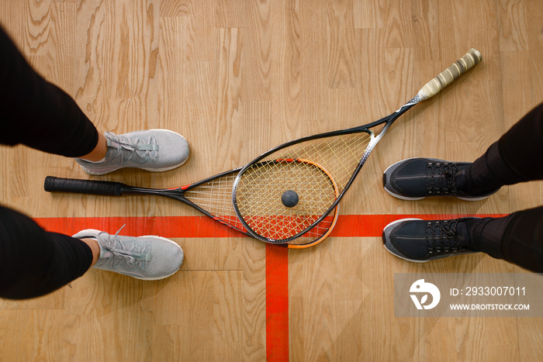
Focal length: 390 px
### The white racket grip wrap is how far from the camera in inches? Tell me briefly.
About 35.6 in from the camera.

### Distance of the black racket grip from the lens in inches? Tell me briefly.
Maybe 34.8 in.

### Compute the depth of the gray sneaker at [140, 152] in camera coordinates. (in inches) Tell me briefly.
34.9 in or so.

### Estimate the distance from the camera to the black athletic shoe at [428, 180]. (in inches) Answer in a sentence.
It's roughly 34.5 in from the lens.

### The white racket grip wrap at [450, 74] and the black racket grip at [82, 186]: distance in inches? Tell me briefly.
~34.6 in

